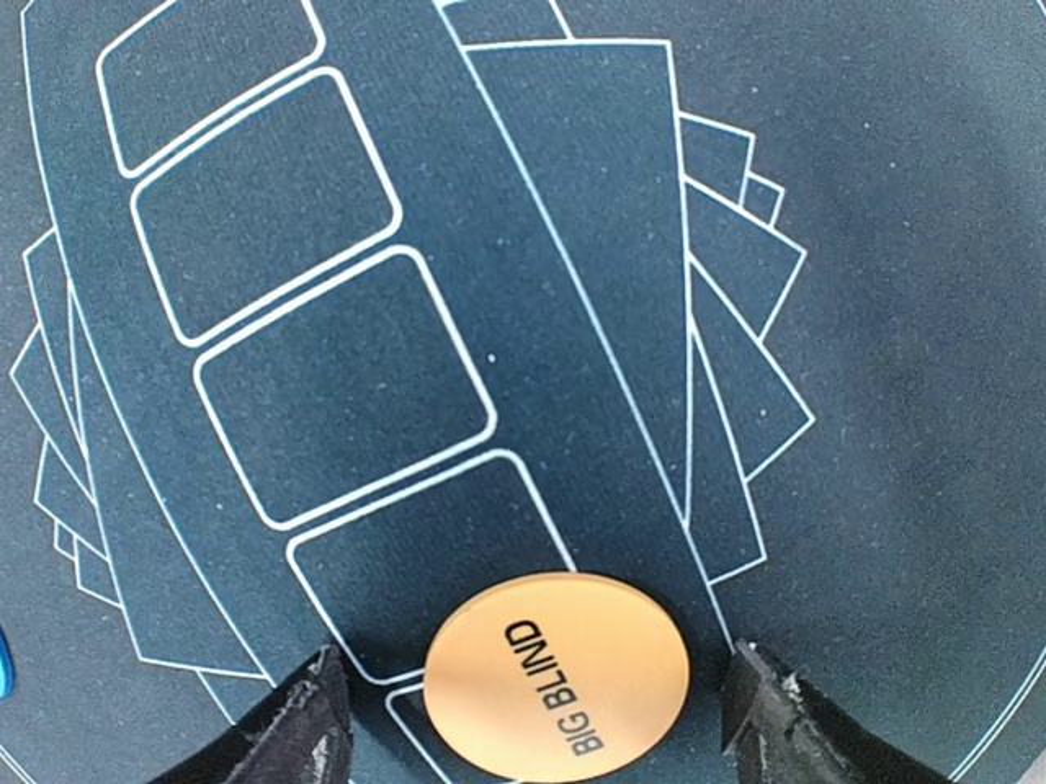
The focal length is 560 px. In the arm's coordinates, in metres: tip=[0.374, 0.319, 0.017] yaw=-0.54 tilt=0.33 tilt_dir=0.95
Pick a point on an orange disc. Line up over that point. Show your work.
Orange disc: pixel (558, 673)
Where the gripper would land: (540, 685)
Offset right in the image ≈ 0.003 m
Offset up in the image ≈ 0.004 m
Image right, in the arm's axes = (cos(yaw), sin(yaw)) = (cos(-0.54), sin(-0.54)) = (0.858, -0.514)
Image up, in the arm's axes = (-sin(yaw), cos(yaw)) = (0.514, 0.858)
Move = offset right · image right + offset up · image up = 0.003 · (0.858, -0.514) + 0.004 · (0.514, 0.858) = (0.005, 0.002) m
Target = tip + move = (0.374, 0.319) + (0.005, 0.002) = (0.379, 0.321) m
Length of the move = √(0.005² + 0.002²) = 0.005 m
Lined up already (within 0.02 m)? 0.005 < 0.02, so yes
